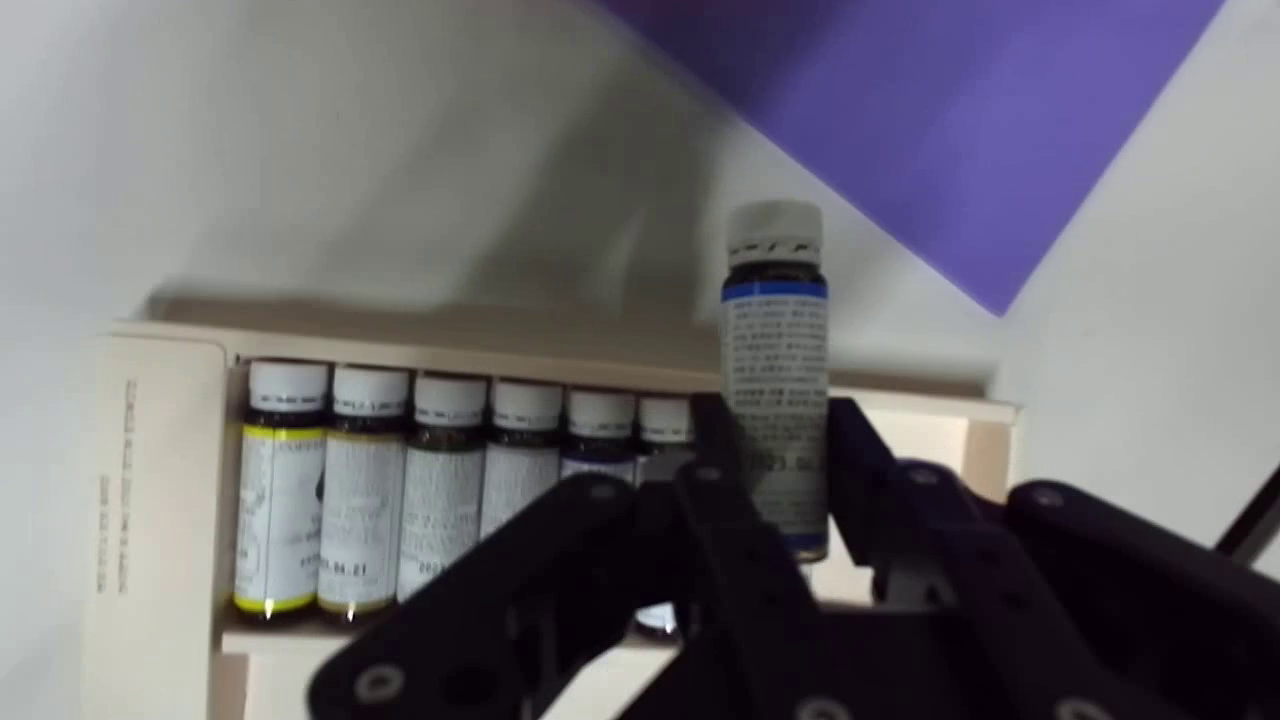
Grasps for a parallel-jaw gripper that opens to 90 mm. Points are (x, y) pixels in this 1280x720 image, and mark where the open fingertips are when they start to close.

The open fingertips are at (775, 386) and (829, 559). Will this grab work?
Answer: No

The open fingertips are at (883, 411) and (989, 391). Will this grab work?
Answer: No

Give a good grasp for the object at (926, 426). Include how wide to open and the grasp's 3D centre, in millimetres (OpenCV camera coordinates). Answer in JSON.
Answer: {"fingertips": [[905, 448], [969, 354]], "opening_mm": 40, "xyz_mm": [104, 13, 258]}

